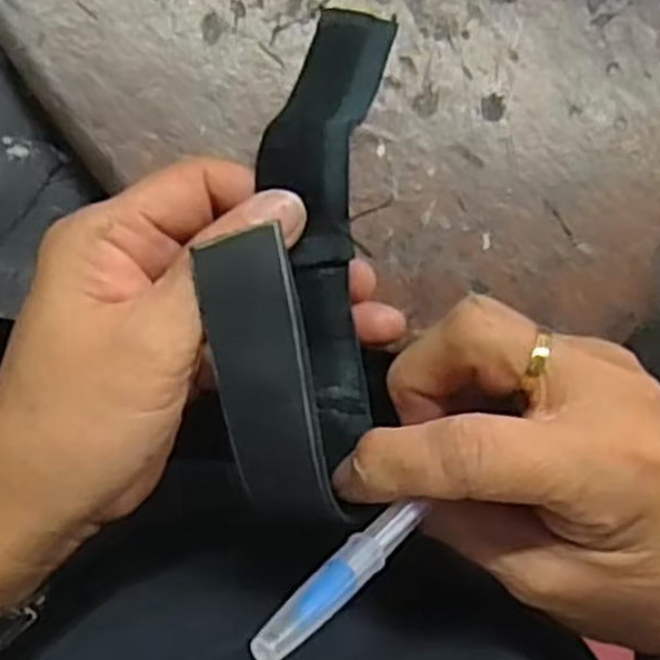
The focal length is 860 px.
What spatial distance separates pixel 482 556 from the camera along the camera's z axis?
0.777ft

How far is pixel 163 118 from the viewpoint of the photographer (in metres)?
0.290

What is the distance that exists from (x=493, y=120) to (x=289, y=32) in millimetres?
81

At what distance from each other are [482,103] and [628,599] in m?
0.179

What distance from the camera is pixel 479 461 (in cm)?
21.0

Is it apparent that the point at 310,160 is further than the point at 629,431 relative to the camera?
Yes

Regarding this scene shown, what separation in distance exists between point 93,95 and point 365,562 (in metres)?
0.180

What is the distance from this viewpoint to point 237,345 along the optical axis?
22.7cm

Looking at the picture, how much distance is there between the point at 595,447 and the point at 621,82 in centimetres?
17.7

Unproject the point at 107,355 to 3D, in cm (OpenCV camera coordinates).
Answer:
(-5.8, 0.6, 21.9)

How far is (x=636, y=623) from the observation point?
0.235 m

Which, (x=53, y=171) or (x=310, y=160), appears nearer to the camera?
(x=310, y=160)

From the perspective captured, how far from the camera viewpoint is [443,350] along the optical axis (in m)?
0.230

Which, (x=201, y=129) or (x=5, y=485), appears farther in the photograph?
(x=201, y=129)

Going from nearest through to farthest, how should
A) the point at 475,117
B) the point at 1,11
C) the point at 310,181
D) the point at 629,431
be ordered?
the point at 629,431 < the point at 310,181 < the point at 1,11 < the point at 475,117

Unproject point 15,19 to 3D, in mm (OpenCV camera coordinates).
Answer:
(-104, -102, 279)

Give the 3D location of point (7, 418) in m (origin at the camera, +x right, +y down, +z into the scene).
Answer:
(-0.085, 0.023, 0.221)

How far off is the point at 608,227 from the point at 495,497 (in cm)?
15.2

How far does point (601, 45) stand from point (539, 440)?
18.6 centimetres

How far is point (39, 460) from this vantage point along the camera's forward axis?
216 millimetres

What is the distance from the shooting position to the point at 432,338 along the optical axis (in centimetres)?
23.3

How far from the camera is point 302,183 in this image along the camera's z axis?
0.804 feet

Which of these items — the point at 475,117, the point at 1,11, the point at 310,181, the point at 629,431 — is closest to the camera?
the point at 629,431
